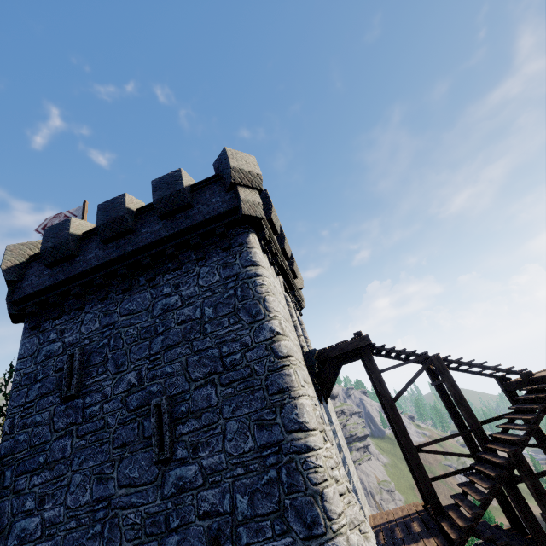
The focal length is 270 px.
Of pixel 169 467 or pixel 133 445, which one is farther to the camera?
pixel 133 445

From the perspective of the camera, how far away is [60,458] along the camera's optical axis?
7.90 m

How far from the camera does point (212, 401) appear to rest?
24.6ft

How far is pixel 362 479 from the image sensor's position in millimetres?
75562

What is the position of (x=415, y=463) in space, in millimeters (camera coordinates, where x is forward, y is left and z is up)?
(9188, -4780, -6417)

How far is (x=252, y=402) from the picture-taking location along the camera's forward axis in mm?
7207

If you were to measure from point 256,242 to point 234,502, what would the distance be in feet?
24.0

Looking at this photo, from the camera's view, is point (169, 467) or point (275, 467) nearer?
point (275, 467)

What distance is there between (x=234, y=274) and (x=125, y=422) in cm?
534

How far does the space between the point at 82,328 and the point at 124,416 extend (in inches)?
151

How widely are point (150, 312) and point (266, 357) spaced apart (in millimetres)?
4476

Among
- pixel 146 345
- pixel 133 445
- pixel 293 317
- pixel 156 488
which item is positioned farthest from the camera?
pixel 293 317

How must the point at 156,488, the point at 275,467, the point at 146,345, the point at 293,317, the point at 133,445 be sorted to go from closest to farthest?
the point at 275,467, the point at 156,488, the point at 133,445, the point at 146,345, the point at 293,317

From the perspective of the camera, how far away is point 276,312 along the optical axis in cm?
837

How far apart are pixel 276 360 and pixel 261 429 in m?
1.71

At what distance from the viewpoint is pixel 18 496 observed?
7.75 meters

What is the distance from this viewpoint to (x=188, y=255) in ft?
32.9

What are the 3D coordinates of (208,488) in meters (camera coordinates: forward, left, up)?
(6.60, 1.56, -5.21)

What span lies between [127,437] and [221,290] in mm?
4871

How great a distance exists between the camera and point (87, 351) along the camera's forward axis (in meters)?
9.33

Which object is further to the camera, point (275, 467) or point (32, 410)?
point (32, 410)

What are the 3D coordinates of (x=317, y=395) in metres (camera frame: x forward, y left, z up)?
(9.77, -1.60, -4.38)

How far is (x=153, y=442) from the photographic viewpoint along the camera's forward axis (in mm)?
7293
